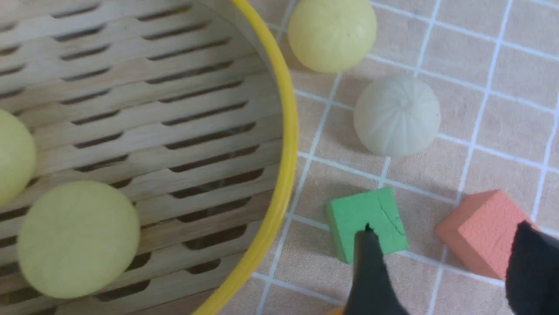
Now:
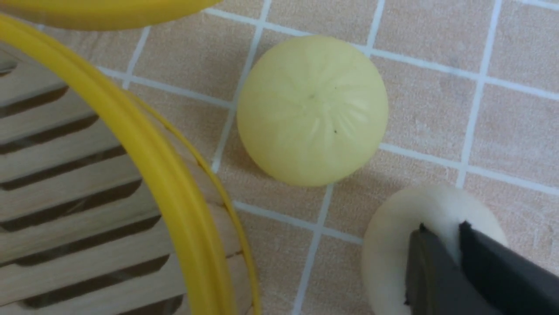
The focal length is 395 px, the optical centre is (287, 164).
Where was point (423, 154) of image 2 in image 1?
[394, 62]
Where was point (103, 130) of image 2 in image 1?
[214, 28]
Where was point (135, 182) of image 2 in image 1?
[232, 59]
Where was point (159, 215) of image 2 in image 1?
[245, 78]
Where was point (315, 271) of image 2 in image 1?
[327, 125]
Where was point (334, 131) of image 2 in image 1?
[346, 35]
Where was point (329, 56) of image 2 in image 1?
out of view
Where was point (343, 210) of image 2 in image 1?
[345, 92]
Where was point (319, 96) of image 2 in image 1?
[339, 15]
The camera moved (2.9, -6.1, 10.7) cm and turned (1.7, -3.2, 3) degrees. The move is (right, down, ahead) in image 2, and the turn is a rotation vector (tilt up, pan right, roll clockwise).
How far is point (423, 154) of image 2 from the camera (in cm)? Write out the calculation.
In image 1: (394, 62)
Lens distortion: small
With the camera's turn undone = (394, 62) rotated by (-1.7, 3.2, -3) degrees = (412, 67)
Shift in y = 67 - 154 = -87 px
Pixels from centre = 67 - 164 = -97 px
Depth = (focal length * move down - pixels from centre * move ahead) / shift = (395 * (-6.1) - (-97) * 10.7) / (-87) = (-2409.5 - (-1037.9)) / (-87) = -1371.6 / (-87) = 15.8 cm
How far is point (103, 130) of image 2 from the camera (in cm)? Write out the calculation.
In image 1: (214, 28)
Lens distortion: small
With the camera's turn undone = (214, 28) rotated by (-1.7, 3.2, -3) degrees = (231, 45)
Shift in x = 231 - 103 = 128 px
Pixels from centre = 231 - 287 = -56 px
Depth = (focal length * move right - pixels from centre * move ahead) / shift = (395 * 2.9 - (-56) * 10.7) / 128 = (1145.5 - (-599.2)) / 128 = 1744.7 / 128 = 13.6 cm
